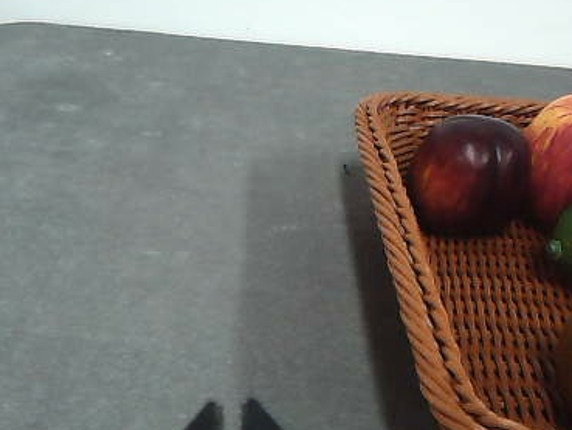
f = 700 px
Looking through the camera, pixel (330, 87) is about 61.9 centimetres away.
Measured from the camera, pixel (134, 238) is 37.1 centimetres away.
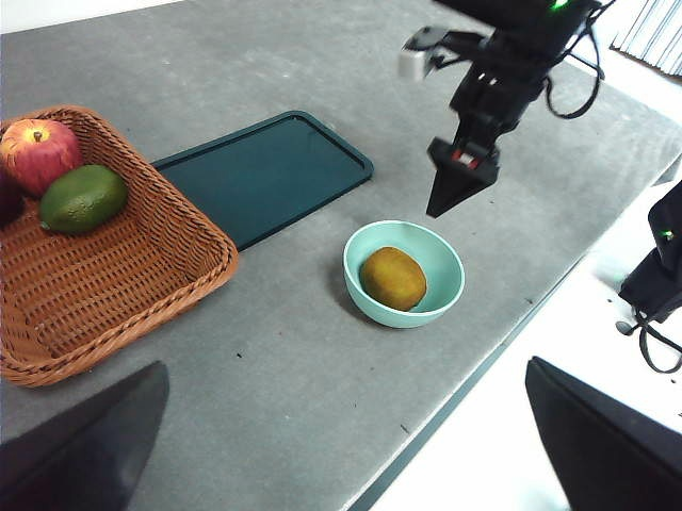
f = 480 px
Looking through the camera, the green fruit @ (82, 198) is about 44.4 centimetres away.
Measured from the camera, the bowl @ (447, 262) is 49.7 centimetres away.
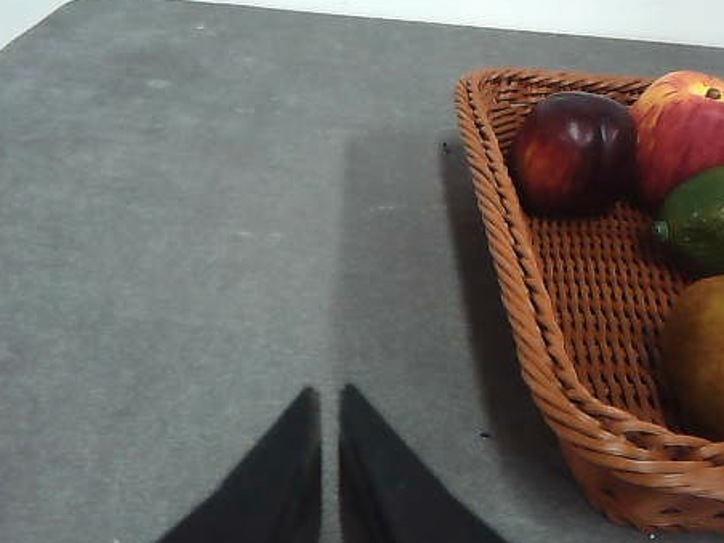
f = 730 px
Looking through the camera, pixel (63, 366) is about 27.5 centimetres away.
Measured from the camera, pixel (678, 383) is 26.7 centimetres away.
